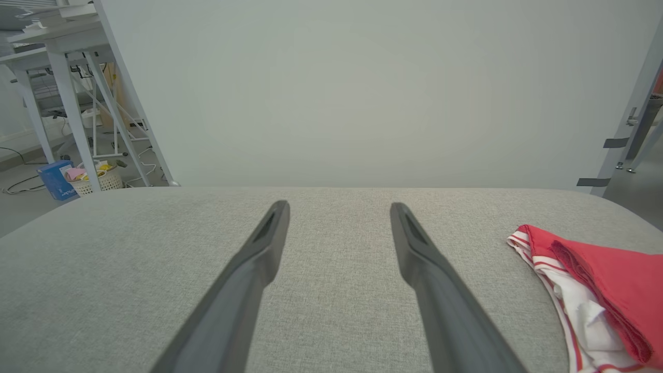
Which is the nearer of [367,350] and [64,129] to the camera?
[367,350]

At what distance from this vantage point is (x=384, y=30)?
0.510m

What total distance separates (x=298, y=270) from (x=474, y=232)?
0.223 m

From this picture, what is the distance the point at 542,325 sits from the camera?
8.15 inches

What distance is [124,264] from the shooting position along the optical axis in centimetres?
32.0

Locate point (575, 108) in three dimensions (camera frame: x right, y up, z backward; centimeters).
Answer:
(49.5, 15.4, -49.2)

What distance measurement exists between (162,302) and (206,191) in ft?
0.913

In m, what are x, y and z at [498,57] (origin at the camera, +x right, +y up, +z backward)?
(0.327, 0.247, -0.485)

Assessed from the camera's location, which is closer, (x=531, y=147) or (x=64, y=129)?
(x=531, y=147)

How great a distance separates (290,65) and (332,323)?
1.788ft

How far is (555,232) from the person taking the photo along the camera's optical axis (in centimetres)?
30.8

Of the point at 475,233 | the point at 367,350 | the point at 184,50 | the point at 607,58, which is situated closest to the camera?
the point at 367,350

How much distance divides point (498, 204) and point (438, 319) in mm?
389

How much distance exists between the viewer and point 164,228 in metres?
0.386

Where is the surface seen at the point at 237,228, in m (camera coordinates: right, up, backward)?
(-0.133, -0.063, -0.367)

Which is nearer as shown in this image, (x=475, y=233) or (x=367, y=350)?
(x=367, y=350)

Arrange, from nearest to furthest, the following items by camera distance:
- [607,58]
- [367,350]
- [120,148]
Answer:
[367,350] < [607,58] < [120,148]

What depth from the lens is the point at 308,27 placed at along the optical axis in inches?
21.25

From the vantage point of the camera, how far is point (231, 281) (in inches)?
2.91

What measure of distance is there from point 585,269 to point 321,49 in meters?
0.559

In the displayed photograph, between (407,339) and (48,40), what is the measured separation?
4.754 feet

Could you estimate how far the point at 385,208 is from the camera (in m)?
0.391

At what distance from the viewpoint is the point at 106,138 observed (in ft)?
7.930
